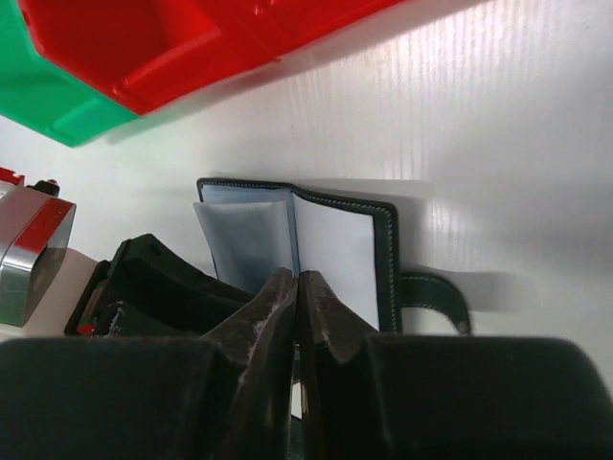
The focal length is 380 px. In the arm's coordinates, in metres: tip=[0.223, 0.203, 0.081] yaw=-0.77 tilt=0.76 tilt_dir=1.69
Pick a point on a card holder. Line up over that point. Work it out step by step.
Card holder: pixel (343, 237)
Spot straight below the gripper: (370, 228)
Gap right in the picture ≈ -0.017 m
Gap up in the picture ≈ -0.011 m
Picture right, in the arm's axes = (cos(yaw), sin(yaw)) = (cos(-0.77), sin(-0.77)) = (0.718, -0.696)
Picture up, in the arm's axes = (-sin(yaw), cos(yaw)) = (0.696, 0.718)
Move = gap right · picture right + gap up · picture up = -0.017 · (0.718, -0.696) + (-0.011) · (0.696, 0.718) = (-0.020, 0.004) m
Target = tip + move = (0.223, 0.203) + (-0.020, 0.004) = (0.203, 0.207) m
Length of the move = √((-0.020)² + 0.004²) = 0.02040 m
Already lined up (within 0.02 m)? 0.02040 ≥ 0.02, so no
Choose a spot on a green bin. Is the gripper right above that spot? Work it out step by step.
Green bin: pixel (43, 98)
Spot straight below the gripper: (370, 228)
Gap right in the picture ≈ -0.269 m
Gap up in the picture ≈ 0.052 m
Picture right, in the arm's axes = (cos(yaw), sin(yaw)) = (cos(-0.77), sin(-0.77)) = (0.718, -0.696)
Picture up, in the arm's axes = (-sin(yaw), cos(yaw)) = (0.696, 0.718)
Move = gap right · picture right + gap up · picture up = -0.269 · (0.718, -0.696) + 0.052 · (0.696, 0.718) = (-0.157, 0.225) m
Target = tip + move = (0.223, 0.203) + (-0.157, 0.225) = (0.066, 0.428) m
Length of the move = √((-0.157)² + 0.225²) = 0.274 m
Lined up (within 0.02 m)? 0.274 ≥ 0.02, so no
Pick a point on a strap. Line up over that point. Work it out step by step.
Strap: pixel (428, 291)
Spot straight below the gripper: (370, 228)
Gap right in the picture ≈ 0.031 m
Gap up in the picture ≈ -0.032 m
Picture right, in the arm's axes = (cos(yaw), sin(yaw)) = (cos(-0.77), sin(-0.77)) = (0.718, -0.696)
Picture up, in the arm's axes = (-sin(yaw), cos(yaw)) = (0.696, 0.718)
Move = gap right · picture right + gap up · picture up = 0.031 · (0.718, -0.696) + (-0.032) · (0.696, 0.718) = (0.000, -0.045) m
Target = tip + move = (0.223, 0.203) + (0.000, -0.045) = (0.223, 0.158) m
Length of the move = √(0.000² + (-0.045)²) = 0.045 m
Already lined up (within 0.02 m)? 0.045 ≥ 0.02, so no
